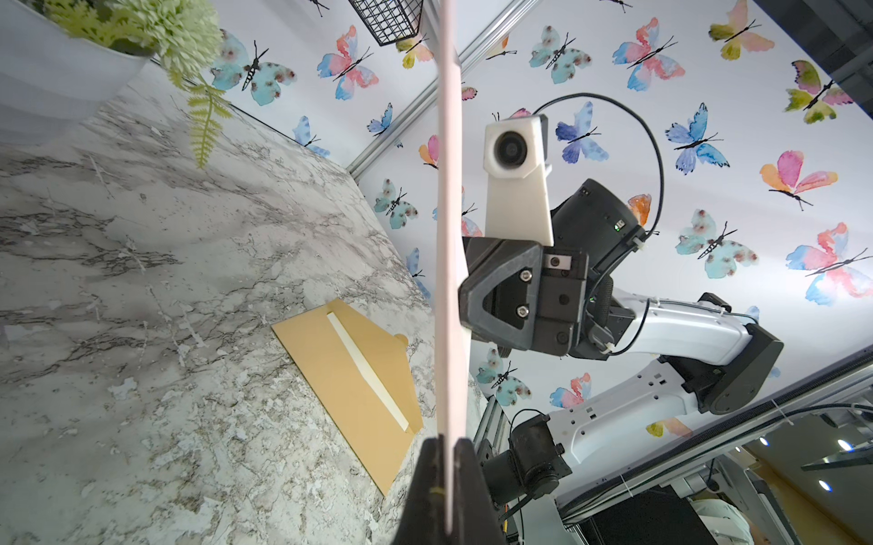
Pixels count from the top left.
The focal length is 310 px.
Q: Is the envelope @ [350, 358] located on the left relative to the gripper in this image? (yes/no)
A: Yes
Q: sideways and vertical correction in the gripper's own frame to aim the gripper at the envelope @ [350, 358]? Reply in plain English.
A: Move 12.5 centimeters left and 19.7 centimeters down.
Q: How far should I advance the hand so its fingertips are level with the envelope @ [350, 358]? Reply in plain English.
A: I'd say 26.9 centimeters.
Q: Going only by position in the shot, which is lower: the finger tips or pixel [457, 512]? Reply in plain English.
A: In the shot, pixel [457, 512] appears lower than the finger tips.
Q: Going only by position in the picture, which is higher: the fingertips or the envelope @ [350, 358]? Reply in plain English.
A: The envelope @ [350, 358] is higher in the picture.
